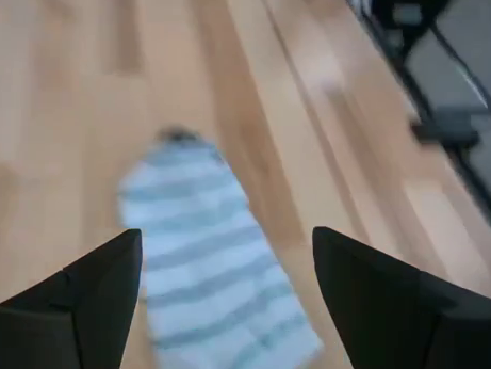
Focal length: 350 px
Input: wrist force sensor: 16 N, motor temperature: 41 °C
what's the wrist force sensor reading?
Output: the wrist force sensor reads 16 N.
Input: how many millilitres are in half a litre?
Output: 500 millilitres
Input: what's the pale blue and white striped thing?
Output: it looks like a piece of striped cloth.
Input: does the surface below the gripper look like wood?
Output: yes, it looks like light brown wood.
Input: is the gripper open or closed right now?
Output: the gripper is open.
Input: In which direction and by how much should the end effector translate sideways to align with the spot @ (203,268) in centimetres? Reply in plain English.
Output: 0.8 cm to the left to line up with the spot @ (203,268).
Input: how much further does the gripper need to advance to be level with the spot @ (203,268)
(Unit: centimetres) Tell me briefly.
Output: 7.7 cm ahead.
